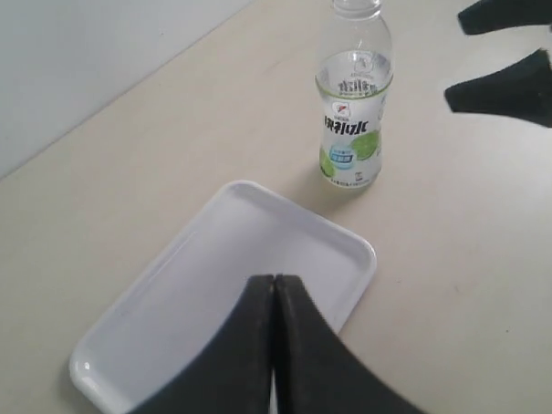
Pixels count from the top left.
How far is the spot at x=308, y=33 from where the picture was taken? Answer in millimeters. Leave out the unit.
671
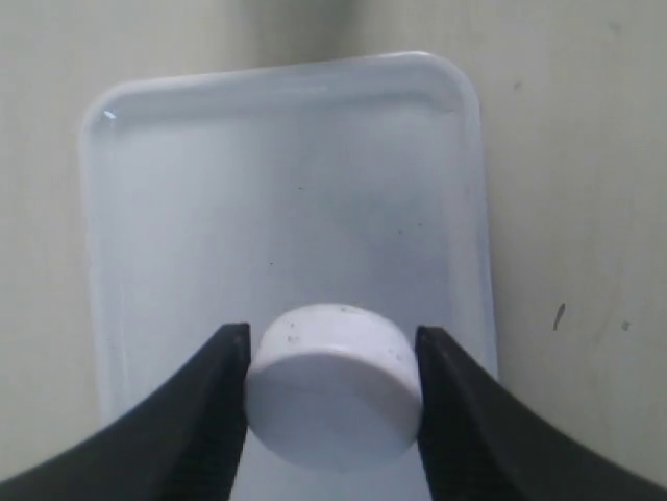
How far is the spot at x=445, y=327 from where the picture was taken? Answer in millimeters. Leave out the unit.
251
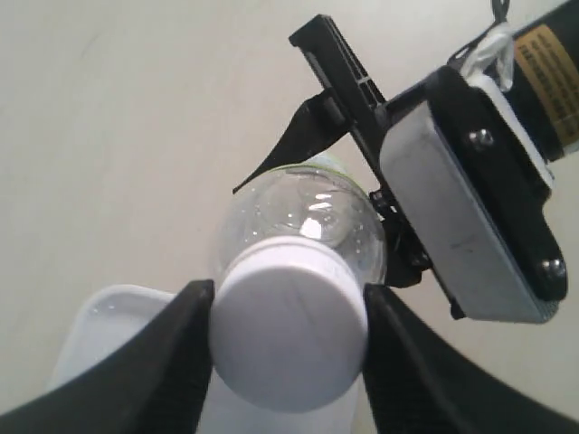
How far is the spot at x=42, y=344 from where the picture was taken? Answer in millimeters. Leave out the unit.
299
